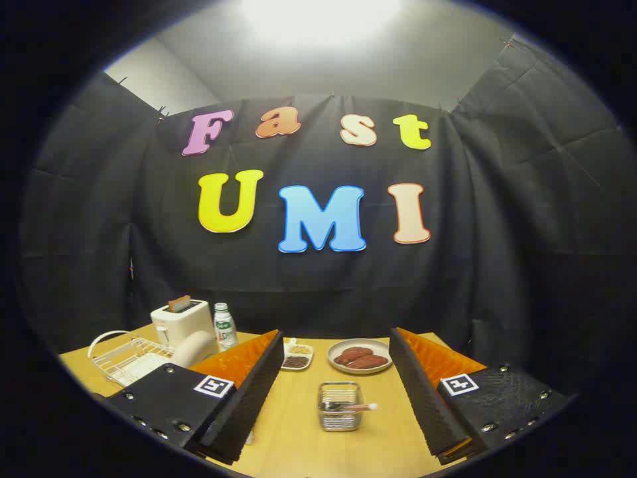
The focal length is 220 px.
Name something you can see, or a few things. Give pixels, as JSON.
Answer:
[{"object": "basket", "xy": [132, 361]}]

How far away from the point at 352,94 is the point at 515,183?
1.09 metres

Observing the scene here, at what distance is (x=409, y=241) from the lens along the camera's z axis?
0.87 metres

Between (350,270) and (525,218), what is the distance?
0.77 meters

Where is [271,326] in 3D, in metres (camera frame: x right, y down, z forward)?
(-0.198, 0.405, 0.803)

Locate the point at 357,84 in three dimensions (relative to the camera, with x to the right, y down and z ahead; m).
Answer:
(0.220, -1.198, 1.084)

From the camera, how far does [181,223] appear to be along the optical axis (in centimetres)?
87.6

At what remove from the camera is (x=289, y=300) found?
82.4 cm

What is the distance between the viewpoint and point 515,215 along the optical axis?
0.61 meters

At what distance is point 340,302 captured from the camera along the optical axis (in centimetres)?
82.4

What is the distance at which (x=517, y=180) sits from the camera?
59.3 centimetres

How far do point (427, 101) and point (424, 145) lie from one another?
55.7 cm

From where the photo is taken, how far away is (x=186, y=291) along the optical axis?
2.701ft

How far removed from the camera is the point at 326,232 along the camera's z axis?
2.873ft

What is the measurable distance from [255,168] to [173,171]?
0.50 m

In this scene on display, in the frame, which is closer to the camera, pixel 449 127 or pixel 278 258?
pixel 278 258

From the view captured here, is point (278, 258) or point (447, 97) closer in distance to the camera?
point (278, 258)
